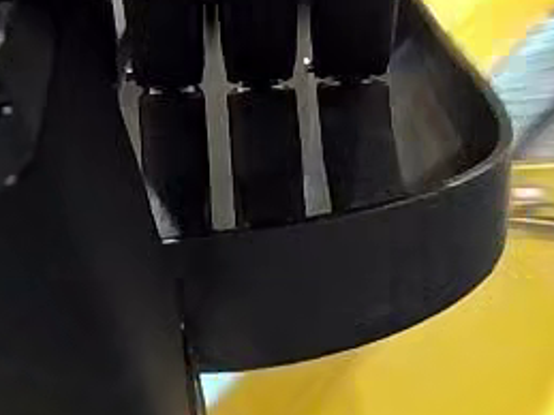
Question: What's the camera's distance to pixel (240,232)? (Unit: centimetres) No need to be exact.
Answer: Somewhere near 8 centimetres.

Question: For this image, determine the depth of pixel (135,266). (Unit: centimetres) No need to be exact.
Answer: Looks like 7 centimetres.

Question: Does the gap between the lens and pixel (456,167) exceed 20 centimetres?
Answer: No.

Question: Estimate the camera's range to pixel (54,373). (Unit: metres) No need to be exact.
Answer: About 0.06 metres.

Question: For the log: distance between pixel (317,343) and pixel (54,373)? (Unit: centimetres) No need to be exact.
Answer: Close to 4 centimetres.

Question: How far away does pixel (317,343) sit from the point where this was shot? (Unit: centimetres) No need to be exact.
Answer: 9 centimetres.

